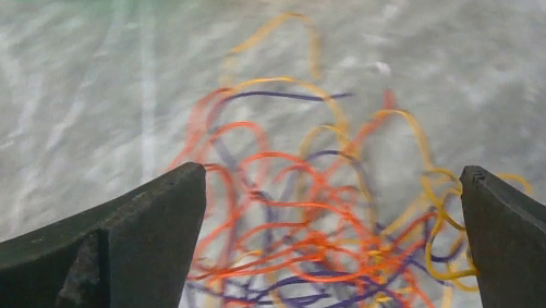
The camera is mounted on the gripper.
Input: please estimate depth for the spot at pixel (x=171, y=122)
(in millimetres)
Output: approximately 308 mm
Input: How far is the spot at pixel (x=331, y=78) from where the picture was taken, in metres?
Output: approximately 0.261 m
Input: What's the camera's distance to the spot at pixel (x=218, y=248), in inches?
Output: approximately 11.4 in
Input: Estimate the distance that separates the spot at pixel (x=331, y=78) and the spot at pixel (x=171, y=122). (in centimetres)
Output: approximately 10.8 cm
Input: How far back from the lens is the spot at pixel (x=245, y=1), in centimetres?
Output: approximately 28.8 cm
